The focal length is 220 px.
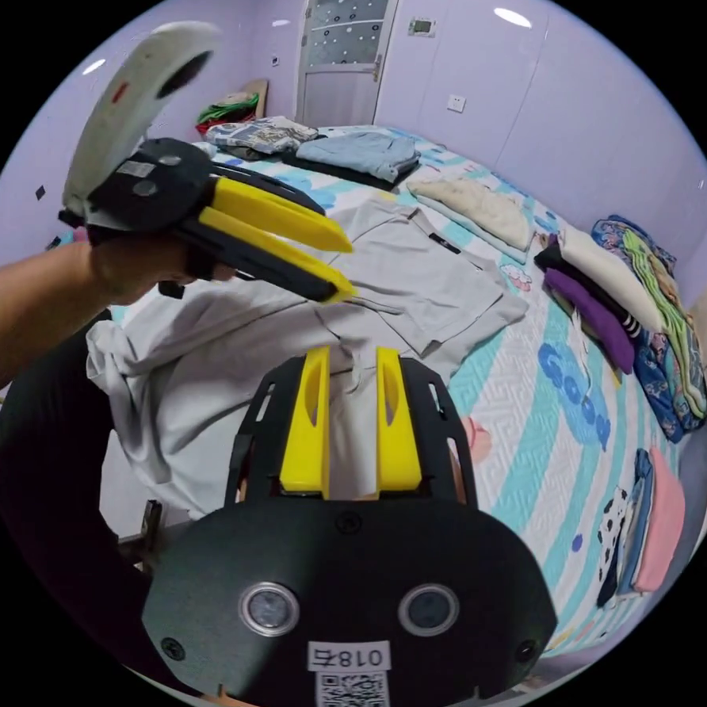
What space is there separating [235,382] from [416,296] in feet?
0.680

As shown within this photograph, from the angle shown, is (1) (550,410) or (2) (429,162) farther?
(2) (429,162)

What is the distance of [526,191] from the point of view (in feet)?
2.392

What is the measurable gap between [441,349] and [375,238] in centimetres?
18.1

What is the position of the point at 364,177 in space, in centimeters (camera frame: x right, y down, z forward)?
(2.4, -39.3, 40.9)

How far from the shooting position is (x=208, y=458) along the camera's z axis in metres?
0.146

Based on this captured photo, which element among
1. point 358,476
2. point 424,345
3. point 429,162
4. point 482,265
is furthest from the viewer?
point 429,162

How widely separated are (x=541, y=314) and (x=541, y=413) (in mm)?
188

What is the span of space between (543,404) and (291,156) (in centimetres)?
73.0

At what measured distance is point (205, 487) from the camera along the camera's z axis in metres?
0.140

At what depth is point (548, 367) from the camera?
0.799ft

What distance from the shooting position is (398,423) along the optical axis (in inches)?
2.99

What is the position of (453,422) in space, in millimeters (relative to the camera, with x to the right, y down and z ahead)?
(38, 26, 77)

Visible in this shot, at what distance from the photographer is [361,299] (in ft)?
0.766

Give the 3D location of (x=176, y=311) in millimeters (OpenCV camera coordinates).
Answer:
(-192, -46, 194)

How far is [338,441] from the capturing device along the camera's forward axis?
0.540ft

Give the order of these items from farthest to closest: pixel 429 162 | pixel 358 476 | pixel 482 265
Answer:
1. pixel 429 162
2. pixel 482 265
3. pixel 358 476

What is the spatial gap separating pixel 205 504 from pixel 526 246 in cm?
62.8

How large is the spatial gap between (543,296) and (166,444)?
57.9 centimetres

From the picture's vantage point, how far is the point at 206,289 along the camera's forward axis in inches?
8.23

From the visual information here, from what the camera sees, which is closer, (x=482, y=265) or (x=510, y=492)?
(x=510, y=492)

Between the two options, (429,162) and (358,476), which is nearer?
(358,476)

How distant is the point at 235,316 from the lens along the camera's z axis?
7.81 inches
